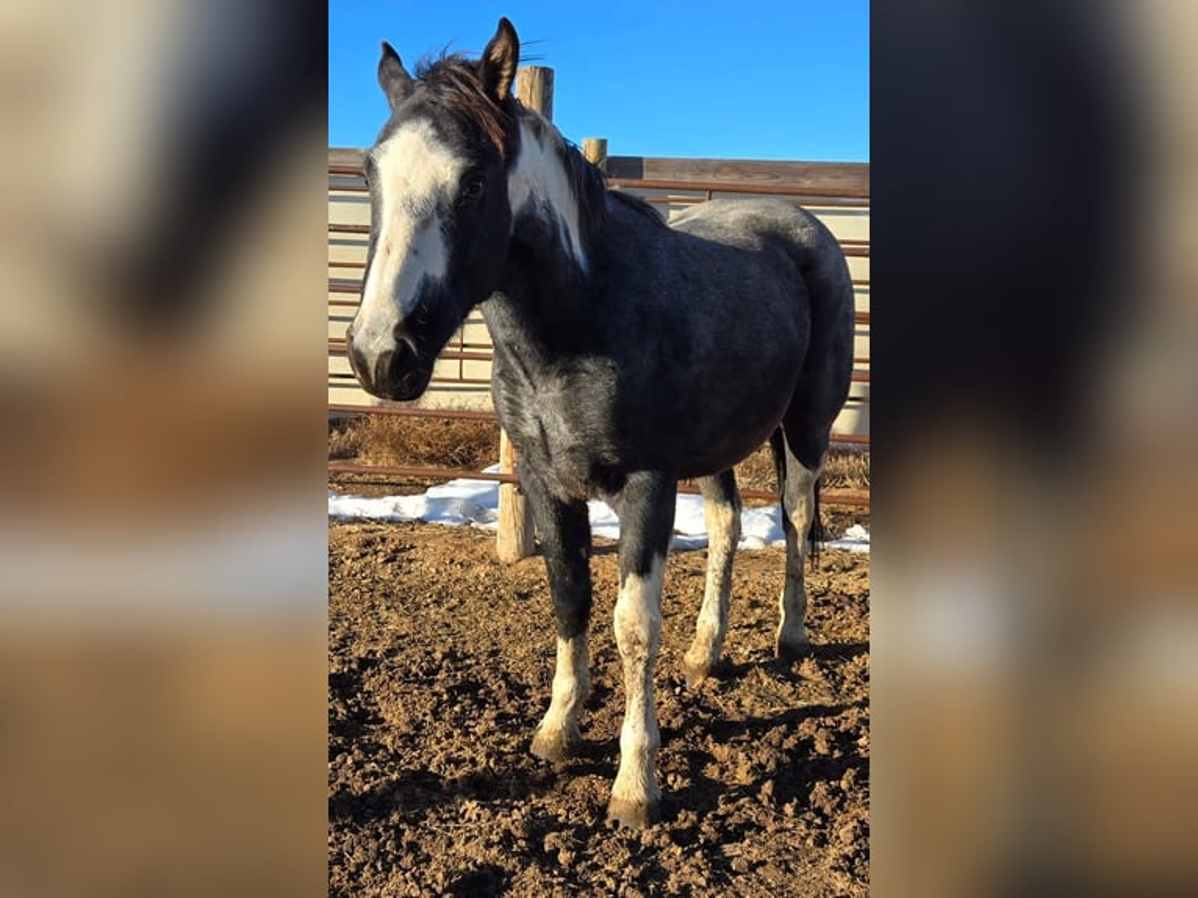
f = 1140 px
Operator: Please tell me how long the wooden fence post at column 510, row 493 is.
A) 118 cm B) 202 cm C) 347 cm D) 596 cm
Robot: B)
Operator: depth of the wooden fence post at column 510, row 493
A) 463 cm B) 213 cm C) 1007 cm
Robot: A)
Operator: What distance is the gray roan horse at column 604, row 357 from the camera at?
A) 1241 cm B) 261 cm C) 569 cm
Robot: B)
